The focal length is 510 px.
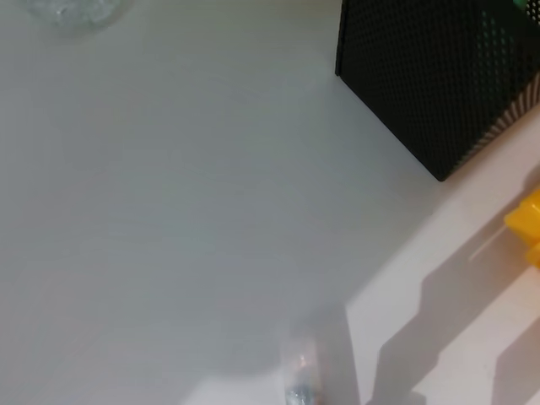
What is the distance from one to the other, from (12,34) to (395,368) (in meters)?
0.236

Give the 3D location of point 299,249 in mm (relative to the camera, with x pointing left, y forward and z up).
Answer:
(-10, 218, -20)

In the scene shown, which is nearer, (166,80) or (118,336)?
(118,336)

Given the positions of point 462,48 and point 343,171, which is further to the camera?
point 343,171

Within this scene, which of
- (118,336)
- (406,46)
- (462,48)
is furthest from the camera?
(118,336)

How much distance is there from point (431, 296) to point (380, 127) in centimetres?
7.7

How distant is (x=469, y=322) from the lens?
0.207 metres

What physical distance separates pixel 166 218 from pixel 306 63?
9.7cm

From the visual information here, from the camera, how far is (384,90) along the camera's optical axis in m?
0.208

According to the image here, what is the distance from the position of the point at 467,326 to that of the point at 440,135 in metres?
0.078

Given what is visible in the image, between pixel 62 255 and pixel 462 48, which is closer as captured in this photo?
pixel 462 48

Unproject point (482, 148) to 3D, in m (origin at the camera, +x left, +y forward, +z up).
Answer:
(-0.086, 0.214, 0.023)

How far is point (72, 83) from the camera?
0.244m

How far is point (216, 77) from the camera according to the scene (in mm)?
241

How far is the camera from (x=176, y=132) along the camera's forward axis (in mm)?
235

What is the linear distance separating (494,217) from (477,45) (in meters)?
0.097

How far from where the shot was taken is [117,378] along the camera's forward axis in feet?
0.684

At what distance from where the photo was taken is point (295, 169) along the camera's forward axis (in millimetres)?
228

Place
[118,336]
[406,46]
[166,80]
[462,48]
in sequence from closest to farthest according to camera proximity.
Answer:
[462,48]
[406,46]
[118,336]
[166,80]

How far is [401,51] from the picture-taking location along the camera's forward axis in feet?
0.581

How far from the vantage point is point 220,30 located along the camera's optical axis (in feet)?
0.813

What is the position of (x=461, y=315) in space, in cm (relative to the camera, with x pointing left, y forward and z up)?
(-7.5, 20.8, -4.5)

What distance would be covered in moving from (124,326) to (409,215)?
0.129 meters
